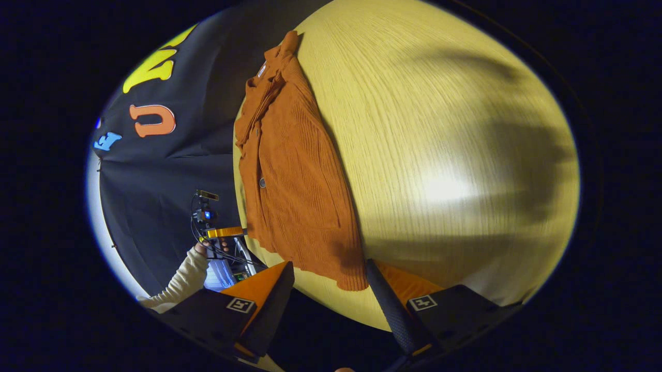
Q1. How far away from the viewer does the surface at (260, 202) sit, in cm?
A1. Around 31.7 centimetres.

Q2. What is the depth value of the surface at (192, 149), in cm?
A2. That's 74.8 centimetres.

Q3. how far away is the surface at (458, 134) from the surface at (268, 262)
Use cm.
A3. approx 51.7 centimetres

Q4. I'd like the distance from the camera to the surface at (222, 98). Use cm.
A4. I'd estimate 48.7 centimetres.

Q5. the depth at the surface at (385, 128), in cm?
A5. It's 11.5 centimetres away.

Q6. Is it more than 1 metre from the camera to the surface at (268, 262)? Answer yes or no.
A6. No

